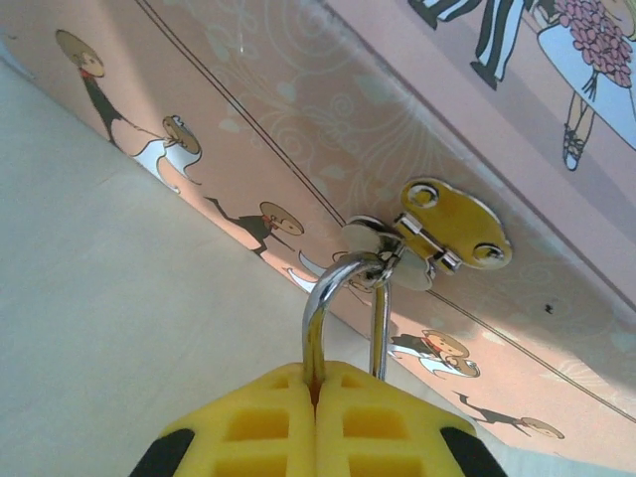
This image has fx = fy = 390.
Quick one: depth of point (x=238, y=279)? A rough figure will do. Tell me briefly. Relative to the camera, point (x=238, y=279) sits at a depth of 0.13 m.
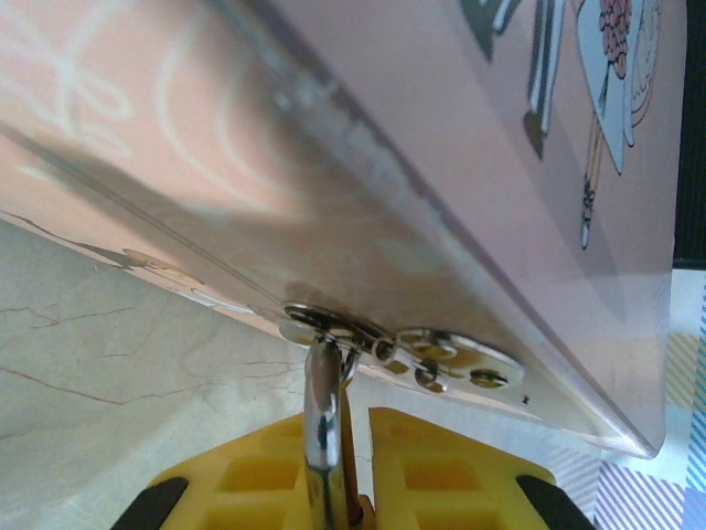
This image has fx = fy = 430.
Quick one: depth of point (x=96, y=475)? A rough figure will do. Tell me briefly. Relative to the camera, point (x=96, y=475) sits at a depth of 0.10 m.
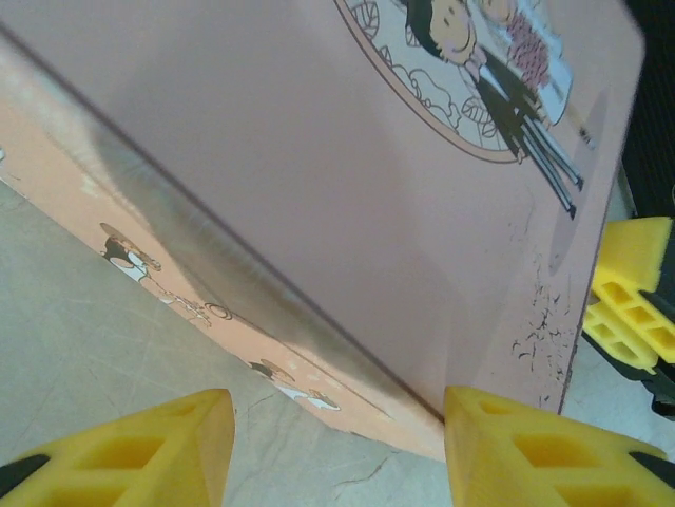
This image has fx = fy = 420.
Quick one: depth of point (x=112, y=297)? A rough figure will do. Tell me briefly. Relative to the camera, point (x=112, y=297) sits at a depth of 0.14 m.
